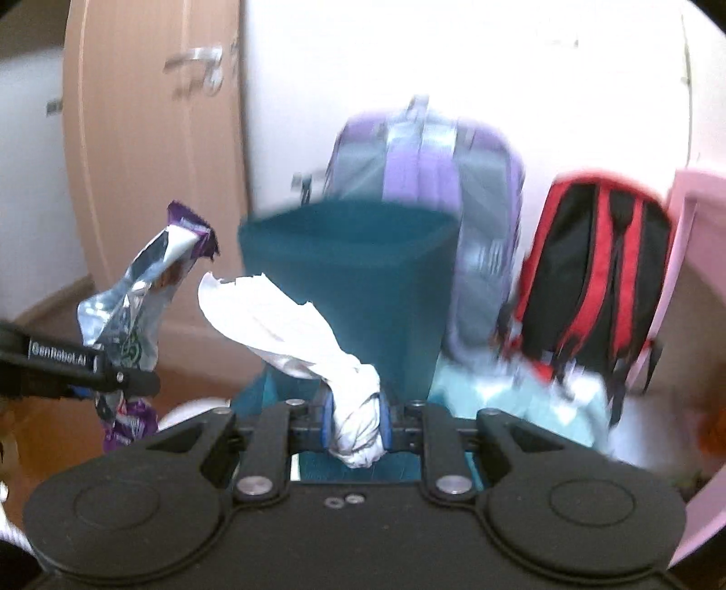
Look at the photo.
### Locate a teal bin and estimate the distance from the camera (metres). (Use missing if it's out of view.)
(363, 290), 0.274 m

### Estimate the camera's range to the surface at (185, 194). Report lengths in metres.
0.764 m

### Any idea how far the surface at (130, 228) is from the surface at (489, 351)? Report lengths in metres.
1.032 m

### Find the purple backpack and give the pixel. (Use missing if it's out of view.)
(426, 180)

